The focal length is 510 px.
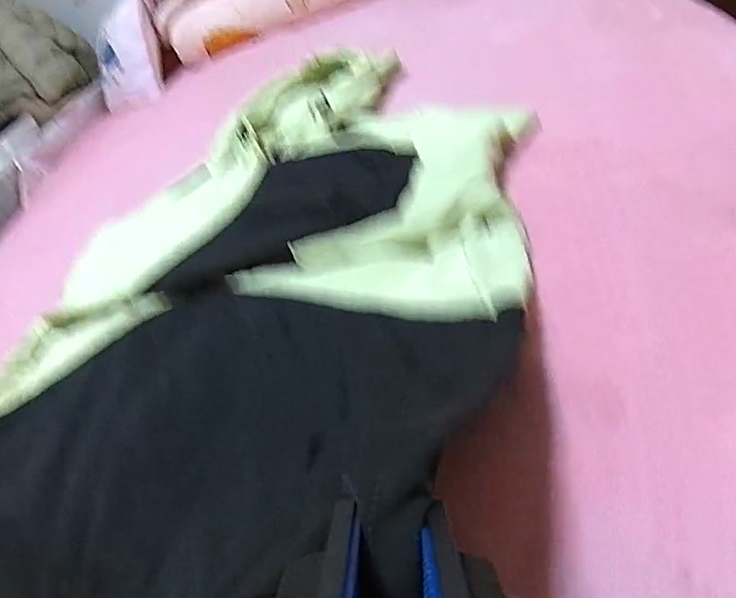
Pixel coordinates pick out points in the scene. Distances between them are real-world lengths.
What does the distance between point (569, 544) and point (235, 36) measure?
5.190 ft

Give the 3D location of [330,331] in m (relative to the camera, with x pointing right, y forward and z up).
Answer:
(-0.024, 0.318, -0.020)

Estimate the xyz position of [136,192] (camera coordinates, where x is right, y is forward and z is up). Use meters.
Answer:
(-0.389, 0.792, 0.191)

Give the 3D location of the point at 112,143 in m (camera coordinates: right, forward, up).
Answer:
(-0.669, 1.190, 0.433)

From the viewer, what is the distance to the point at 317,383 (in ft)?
0.95

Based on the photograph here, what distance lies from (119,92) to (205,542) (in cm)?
169.2

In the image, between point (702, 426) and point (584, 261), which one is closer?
point (702, 426)

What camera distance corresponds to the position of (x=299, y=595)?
7.8cm

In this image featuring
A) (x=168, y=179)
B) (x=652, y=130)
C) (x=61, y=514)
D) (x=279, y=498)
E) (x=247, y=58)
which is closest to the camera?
(x=279, y=498)

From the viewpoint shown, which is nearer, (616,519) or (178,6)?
(616,519)

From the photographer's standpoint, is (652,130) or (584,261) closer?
(584,261)

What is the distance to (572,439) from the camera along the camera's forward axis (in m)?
0.22

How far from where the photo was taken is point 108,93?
1536mm

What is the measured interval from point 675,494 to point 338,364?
0.19 meters

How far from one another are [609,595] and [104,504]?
30.5 cm

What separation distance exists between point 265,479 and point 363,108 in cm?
48.2

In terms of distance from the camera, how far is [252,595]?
206mm

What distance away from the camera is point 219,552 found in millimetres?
233

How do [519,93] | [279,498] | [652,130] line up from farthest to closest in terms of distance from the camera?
[519,93], [652,130], [279,498]

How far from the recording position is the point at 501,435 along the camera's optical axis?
23.3 centimetres

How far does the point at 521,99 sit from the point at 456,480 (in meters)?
0.45

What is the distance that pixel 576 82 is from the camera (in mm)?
519

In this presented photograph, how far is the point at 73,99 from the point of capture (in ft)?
5.43
